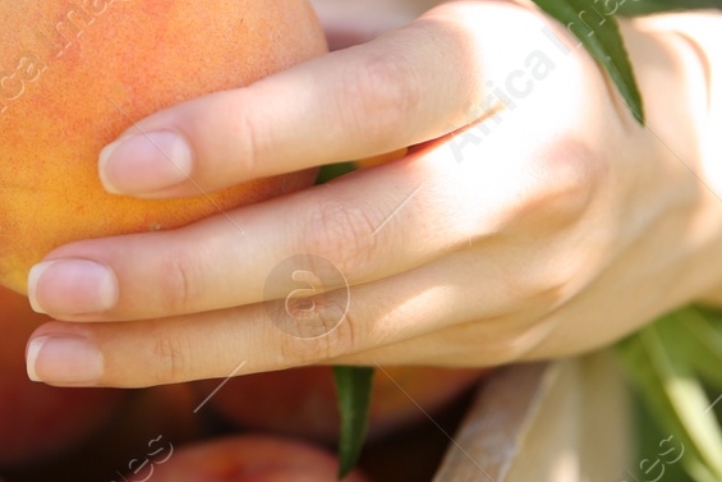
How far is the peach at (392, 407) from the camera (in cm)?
108.5
